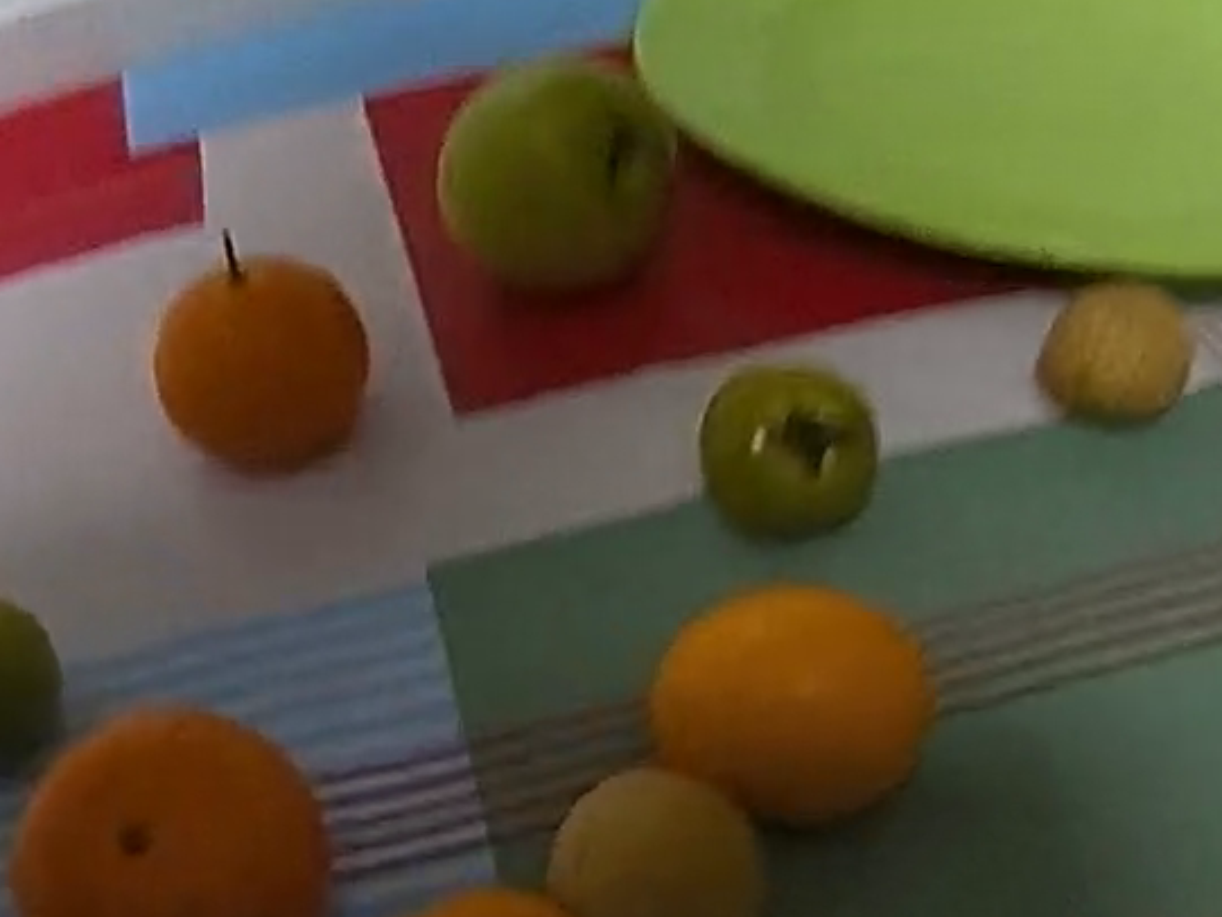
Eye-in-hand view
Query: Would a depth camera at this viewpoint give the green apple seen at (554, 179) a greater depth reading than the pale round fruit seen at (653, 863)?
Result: Yes
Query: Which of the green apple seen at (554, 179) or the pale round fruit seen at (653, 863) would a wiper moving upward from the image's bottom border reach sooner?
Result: The pale round fruit
